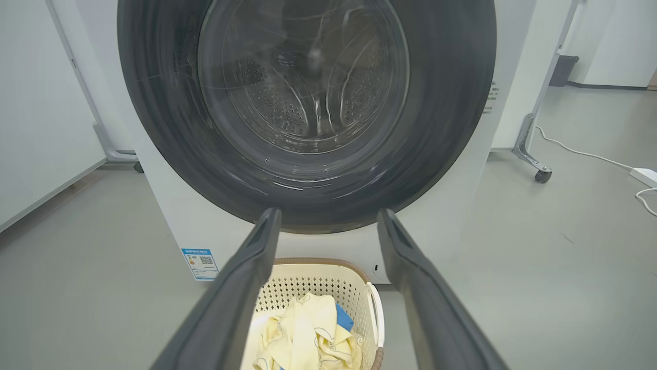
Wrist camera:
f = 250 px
* **the surface at (92, 110) ↔ the surface at (261, 111) distance:** 109.7 centimeters
* **distance the surface at (572, 96) to the surface at (451, 204):** 275.7 centimeters
* **the surface at (261, 111) depth estimate:** 41.0 centimeters
* **distance camera to the surface at (92, 110):** 103.5 centimeters
* **point-to-point distance the surface at (569, 78)–the surface at (412, 279):** 396.1 centimeters
